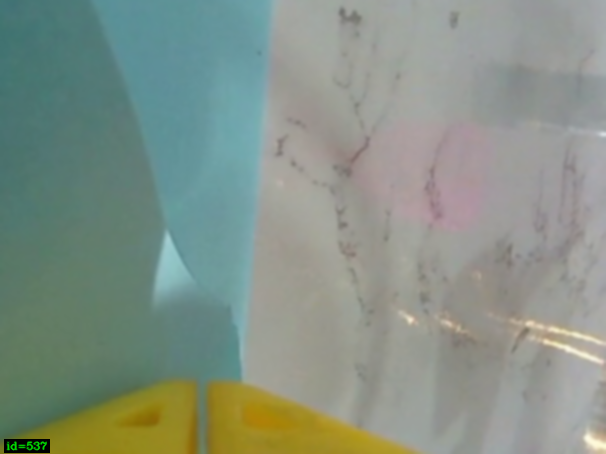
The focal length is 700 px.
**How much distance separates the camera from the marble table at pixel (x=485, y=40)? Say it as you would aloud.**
Sixteen centimetres.

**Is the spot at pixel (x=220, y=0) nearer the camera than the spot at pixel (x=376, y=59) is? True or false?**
True.

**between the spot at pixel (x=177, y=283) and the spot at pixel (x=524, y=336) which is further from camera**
The spot at pixel (x=524, y=336).

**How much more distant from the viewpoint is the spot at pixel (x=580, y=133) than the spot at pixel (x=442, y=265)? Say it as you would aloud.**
Eight centimetres.

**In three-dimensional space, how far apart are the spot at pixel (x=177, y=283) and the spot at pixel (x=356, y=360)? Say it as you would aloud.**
Six centimetres.

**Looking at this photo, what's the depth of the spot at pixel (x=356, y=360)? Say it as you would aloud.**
Fourteen centimetres.

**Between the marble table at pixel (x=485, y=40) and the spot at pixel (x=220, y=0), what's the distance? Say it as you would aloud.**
Nine centimetres.

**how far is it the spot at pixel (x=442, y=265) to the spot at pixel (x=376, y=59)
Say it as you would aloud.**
Six centimetres.

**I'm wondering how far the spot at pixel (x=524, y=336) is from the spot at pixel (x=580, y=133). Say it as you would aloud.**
Seven centimetres.

